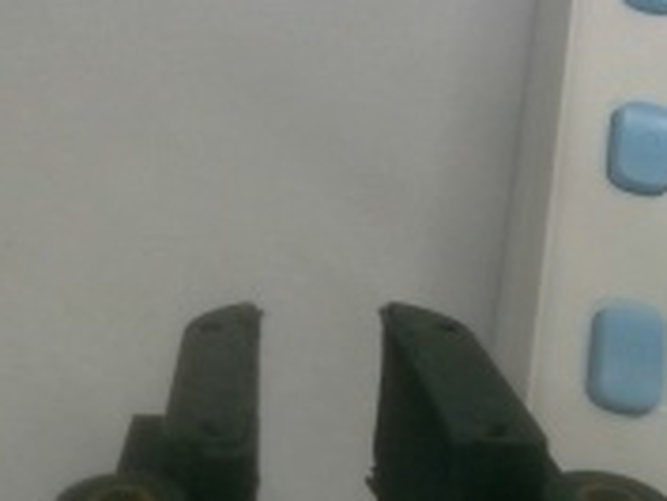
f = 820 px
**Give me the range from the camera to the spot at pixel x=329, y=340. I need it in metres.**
0.169 m

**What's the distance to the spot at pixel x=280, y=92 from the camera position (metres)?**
0.191 m

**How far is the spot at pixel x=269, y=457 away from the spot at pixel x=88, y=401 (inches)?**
1.5 in

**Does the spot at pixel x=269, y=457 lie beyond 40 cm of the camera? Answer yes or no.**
No

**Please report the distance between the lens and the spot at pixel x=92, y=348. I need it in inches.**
6.4 in

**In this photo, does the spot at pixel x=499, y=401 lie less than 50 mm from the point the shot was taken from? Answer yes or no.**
No

